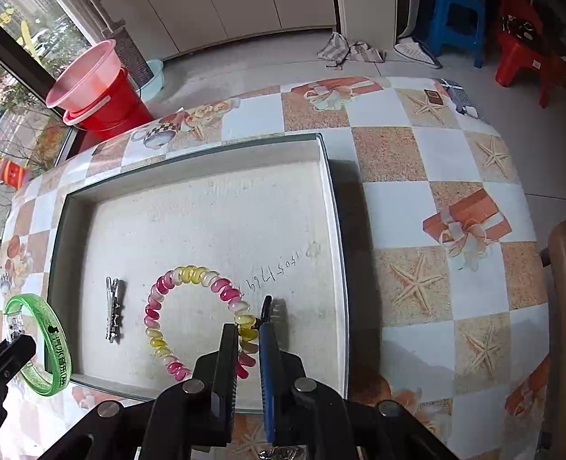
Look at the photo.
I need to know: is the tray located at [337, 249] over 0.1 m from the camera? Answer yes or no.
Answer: yes
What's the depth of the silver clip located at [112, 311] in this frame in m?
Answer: It's roughly 0.216 m from the lens.
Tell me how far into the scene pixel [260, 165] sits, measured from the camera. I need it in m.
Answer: Maybe 0.253 m.
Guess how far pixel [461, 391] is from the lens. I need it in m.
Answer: The depth is 0.160 m.
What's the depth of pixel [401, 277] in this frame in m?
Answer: The camera is 0.204 m from pixel [401, 277].
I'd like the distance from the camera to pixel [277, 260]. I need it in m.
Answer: Looks like 0.219 m.
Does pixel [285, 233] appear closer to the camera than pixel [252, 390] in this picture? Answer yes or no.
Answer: no
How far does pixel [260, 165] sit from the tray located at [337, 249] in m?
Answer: Roughly 0.111 m in a straight line.
